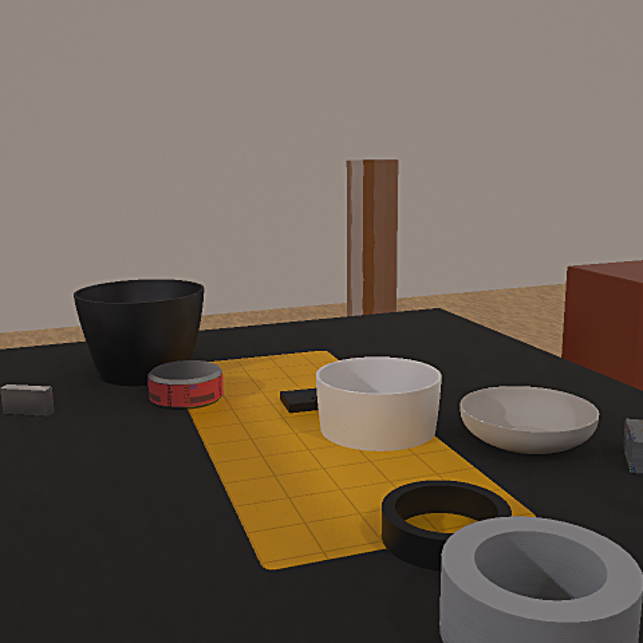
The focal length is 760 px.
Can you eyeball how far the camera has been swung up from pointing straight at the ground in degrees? 77
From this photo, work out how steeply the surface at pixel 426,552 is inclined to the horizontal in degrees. 90
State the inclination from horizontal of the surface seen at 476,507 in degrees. 90
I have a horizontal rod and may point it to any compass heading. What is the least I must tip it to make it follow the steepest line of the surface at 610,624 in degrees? 89
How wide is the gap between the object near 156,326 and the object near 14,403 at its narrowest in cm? 9
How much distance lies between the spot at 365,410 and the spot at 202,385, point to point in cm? 22
